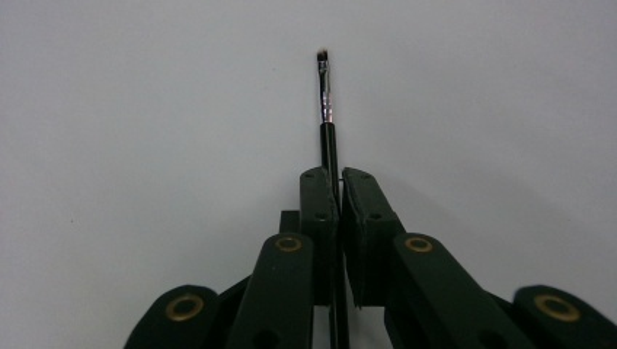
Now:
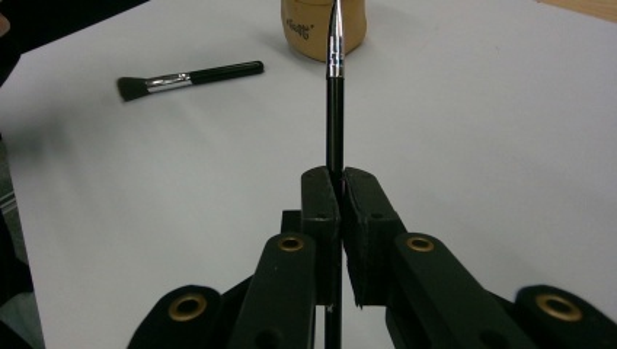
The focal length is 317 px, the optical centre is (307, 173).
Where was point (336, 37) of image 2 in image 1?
moved
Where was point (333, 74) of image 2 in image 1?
moved
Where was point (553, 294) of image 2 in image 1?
on the gripper
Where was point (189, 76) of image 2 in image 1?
out of view
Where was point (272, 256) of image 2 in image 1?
on the gripper
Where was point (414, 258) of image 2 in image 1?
on the gripper
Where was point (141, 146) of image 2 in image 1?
out of view
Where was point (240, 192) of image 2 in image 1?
[49, 46]
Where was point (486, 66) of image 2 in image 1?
out of view
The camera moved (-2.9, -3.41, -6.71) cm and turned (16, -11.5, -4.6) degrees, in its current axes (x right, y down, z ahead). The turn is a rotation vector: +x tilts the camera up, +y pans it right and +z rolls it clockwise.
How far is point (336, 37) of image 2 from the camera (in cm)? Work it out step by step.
Match in image 1: it moved, so can't triangulate
Depth ≈ 8.6 cm
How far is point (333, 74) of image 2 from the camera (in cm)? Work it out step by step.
Match in image 1: it moved, so can't triangulate
Depth ≈ 8.6 cm
